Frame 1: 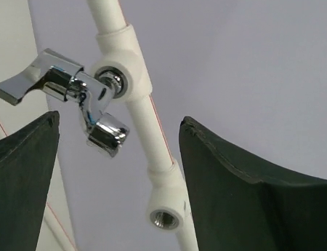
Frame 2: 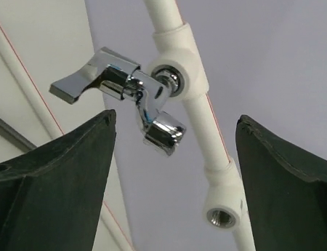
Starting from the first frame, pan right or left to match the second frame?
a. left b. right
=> a.
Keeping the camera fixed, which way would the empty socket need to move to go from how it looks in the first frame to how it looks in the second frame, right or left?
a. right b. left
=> a.
